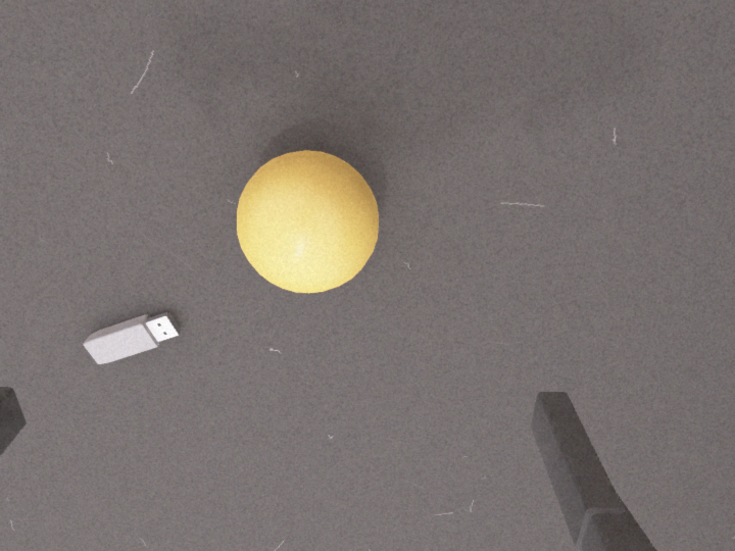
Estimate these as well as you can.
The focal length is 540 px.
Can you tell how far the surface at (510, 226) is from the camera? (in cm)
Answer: 24.0
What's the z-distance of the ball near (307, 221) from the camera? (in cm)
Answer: 18.4
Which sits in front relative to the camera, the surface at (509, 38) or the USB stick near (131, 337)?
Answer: surface at (509, 38)
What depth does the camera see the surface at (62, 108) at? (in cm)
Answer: 22.1
